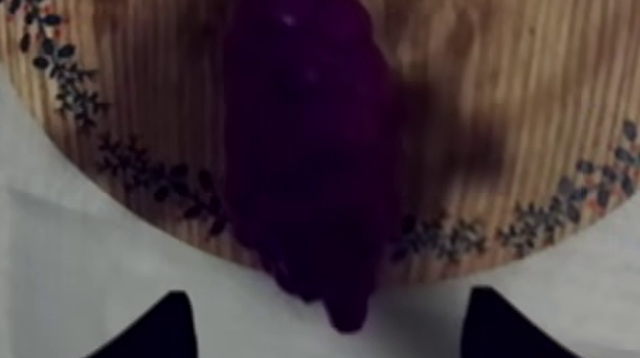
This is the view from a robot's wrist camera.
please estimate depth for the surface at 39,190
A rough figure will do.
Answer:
The range from the camera to the surface at 39,190 is 8 inches.
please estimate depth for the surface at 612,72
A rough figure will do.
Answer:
The range from the camera to the surface at 612,72 is 7 inches.
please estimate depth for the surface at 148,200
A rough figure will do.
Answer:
The range from the camera to the surface at 148,200 is 8 inches.
